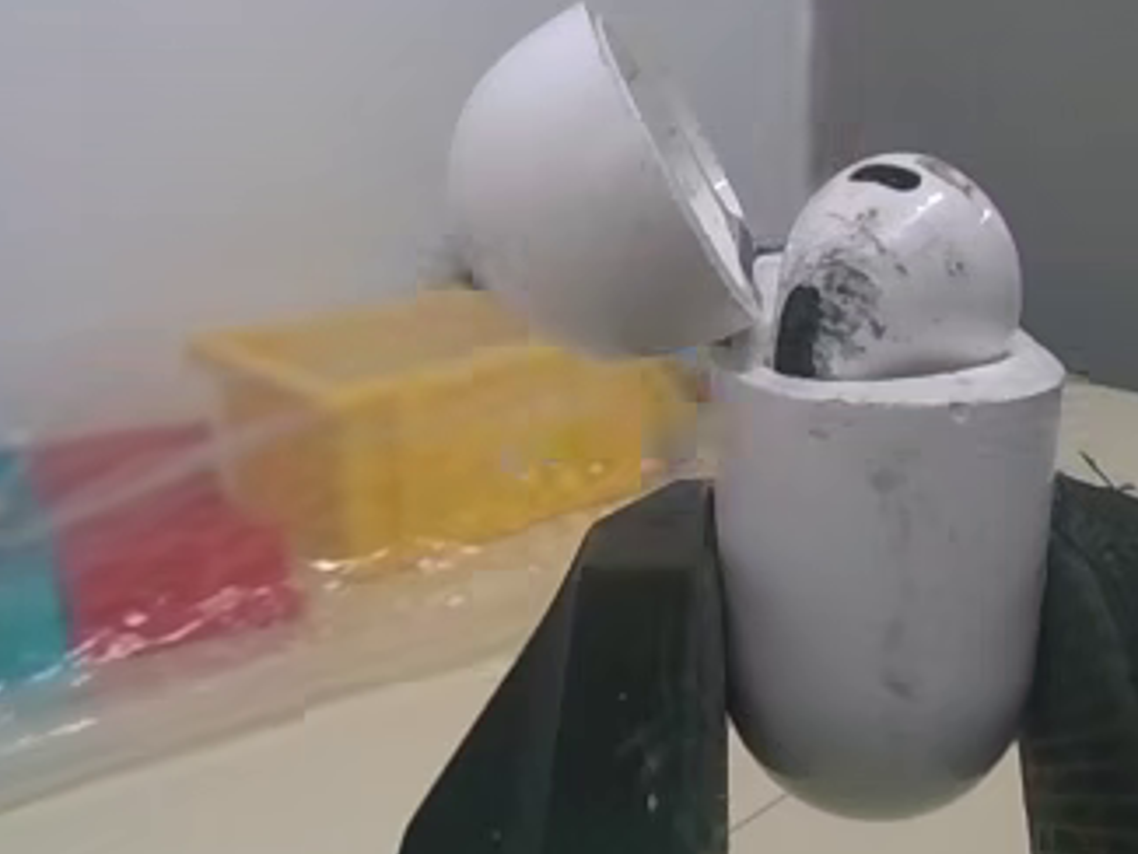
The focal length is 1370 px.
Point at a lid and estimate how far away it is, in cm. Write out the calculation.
Location: (593, 208)
Opposite edges: (512, 50), (662, 351)
Apparent span = √((662 - 512)² + (351 - 50)²) = 336 px
Real span ≈ 1.9 cm
Depth = focal length × real span / apparent span = 1370 × 1.9 / 336 = 7.7 cm
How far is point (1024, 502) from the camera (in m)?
0.078
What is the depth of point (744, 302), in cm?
7.9
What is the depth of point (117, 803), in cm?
35.0
